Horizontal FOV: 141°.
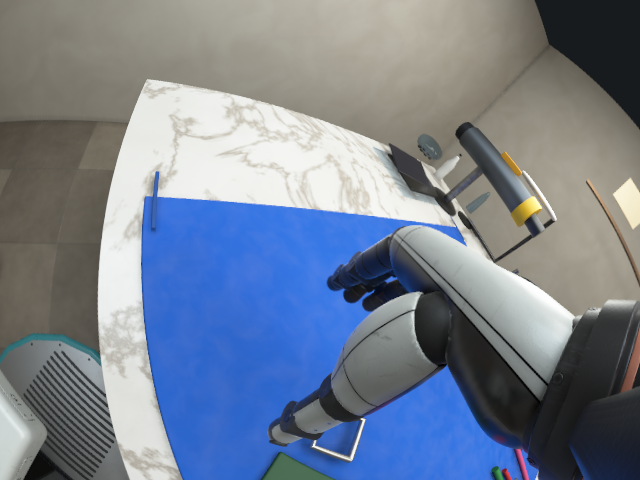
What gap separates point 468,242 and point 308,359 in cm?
103.9

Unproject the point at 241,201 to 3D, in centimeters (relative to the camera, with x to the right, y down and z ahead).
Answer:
(-15.7, -7.7, 50.2)

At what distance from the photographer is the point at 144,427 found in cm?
20.8

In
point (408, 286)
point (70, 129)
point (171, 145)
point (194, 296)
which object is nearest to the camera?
point (408, 286)

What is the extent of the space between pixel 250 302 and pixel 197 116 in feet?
1.657

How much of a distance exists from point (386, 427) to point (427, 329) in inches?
16.56

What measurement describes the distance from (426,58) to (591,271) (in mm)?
2473

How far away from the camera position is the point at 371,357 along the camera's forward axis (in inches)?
3.89

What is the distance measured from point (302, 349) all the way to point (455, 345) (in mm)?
347

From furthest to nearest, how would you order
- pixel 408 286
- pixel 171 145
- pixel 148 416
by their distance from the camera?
pixel 171 145 > pixel 148 416 > pixel 408 286

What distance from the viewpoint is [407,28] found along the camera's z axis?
1384 millimetres

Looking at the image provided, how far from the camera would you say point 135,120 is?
1.485 feet

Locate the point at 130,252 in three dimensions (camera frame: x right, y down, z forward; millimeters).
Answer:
(-288, 19, 322)

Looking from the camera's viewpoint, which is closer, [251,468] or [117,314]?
[251,468]

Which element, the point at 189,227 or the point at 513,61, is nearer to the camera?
the point at 189,227

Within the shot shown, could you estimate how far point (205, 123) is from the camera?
57.5 centimetres

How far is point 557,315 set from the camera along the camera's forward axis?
56 millimetres

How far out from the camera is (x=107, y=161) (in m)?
1.130

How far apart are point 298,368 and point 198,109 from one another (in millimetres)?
666

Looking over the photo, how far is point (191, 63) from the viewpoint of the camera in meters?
1.216

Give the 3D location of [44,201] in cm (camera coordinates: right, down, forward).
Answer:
(-142.4, -19.9, 78.7)

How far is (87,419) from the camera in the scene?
0.400 meters

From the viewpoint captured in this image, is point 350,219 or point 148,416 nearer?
point 148,416
